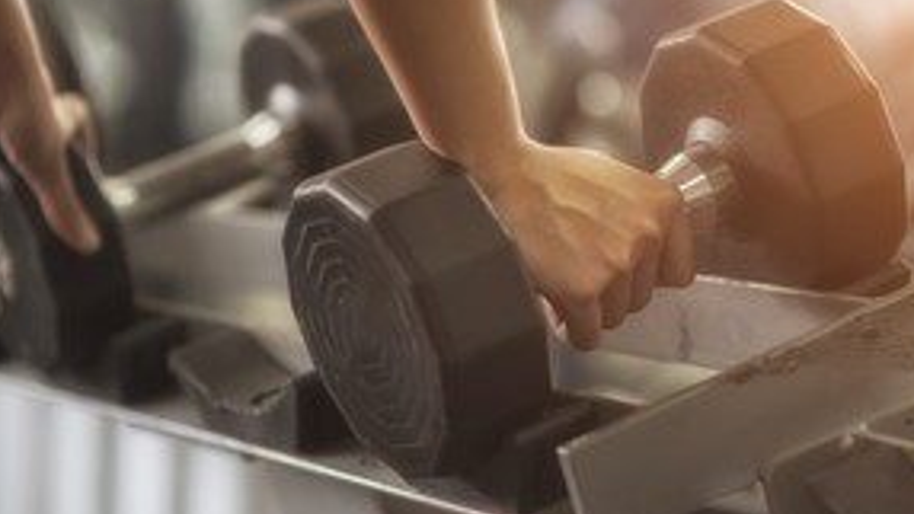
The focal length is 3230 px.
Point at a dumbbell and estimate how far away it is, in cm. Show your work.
Position in the image: (471, 295)
Endpoints: (311, 352), (880, 97)
Apparent size = √((880 - 311)² + (352 - 97)²) = 624 px
Actual size ≈ 29.8 cm
Distance = focal length · actual size / apparent size = 3230 · 29.8 / 624 = 154.3 cm
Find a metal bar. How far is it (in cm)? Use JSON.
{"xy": [771, 410], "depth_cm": 153.0}
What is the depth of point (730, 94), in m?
1.620
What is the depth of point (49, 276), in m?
1.781
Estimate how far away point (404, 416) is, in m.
1.519
